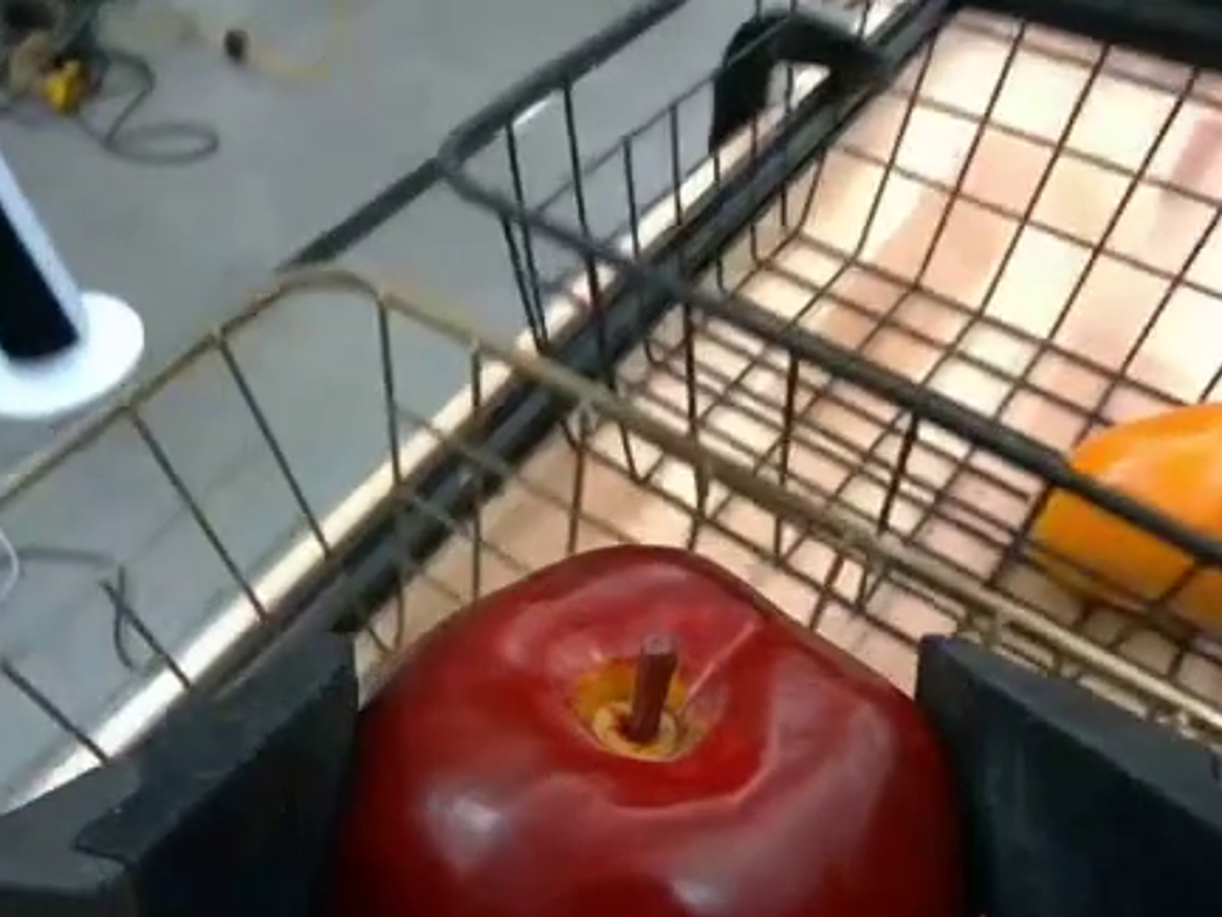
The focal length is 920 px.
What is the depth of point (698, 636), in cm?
9.9
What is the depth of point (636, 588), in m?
0.104
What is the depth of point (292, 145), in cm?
188.5
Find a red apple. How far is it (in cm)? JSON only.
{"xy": [653, 814], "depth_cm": 7.9}
